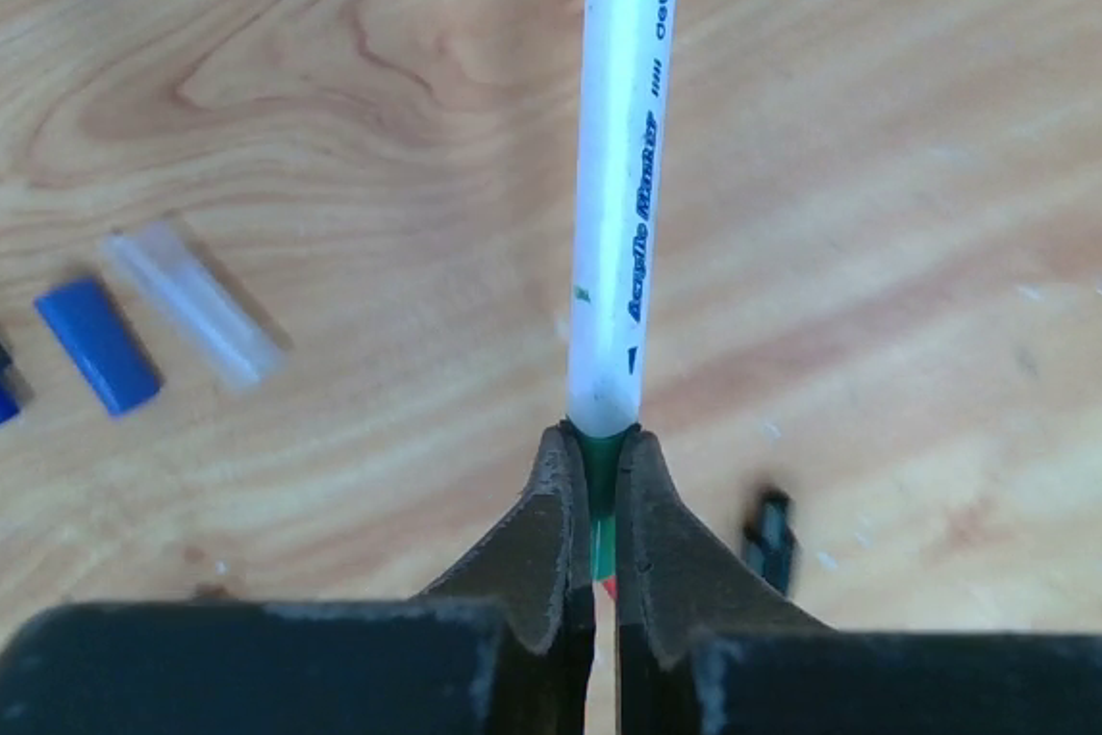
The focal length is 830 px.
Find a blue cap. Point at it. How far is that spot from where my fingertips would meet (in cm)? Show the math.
Where the fingertips would meet: at (607, 450), depth ≈ 14.9 cm
Blue cap: at (75, 306), depth ≈ 17.9 cm
Forward = object depth - fingertip depth = 17.9 - 14.9 = 3.0 cm
Right of the fingertips ≈ -11.5 cm
Down from the fingertips ≈ -2.7 cm
Total distance = sqrt(forward^2 + right^2 + down^2) = sqrt(3.0^2 + (-11.5)^2 + (-2.7)^2) = 12.2 cm
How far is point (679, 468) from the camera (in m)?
0.204
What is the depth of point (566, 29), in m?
0.174
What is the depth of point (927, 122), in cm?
18.3
